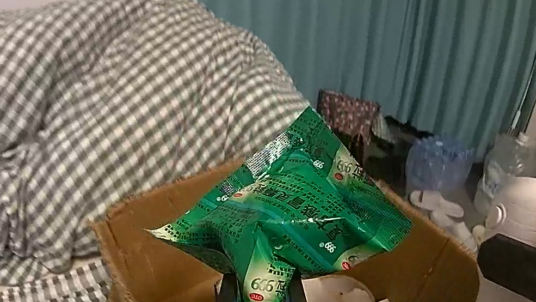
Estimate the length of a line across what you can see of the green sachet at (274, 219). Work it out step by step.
Actual size ~ 4.5 cm
Endpoints: (236, 170), (319, 276)
Size in the image = sqrt((319 - 236)**2 + (276 - 170)**2) = 135 px
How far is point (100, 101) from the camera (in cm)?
35.9
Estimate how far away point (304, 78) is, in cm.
170.5
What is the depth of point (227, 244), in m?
0.102
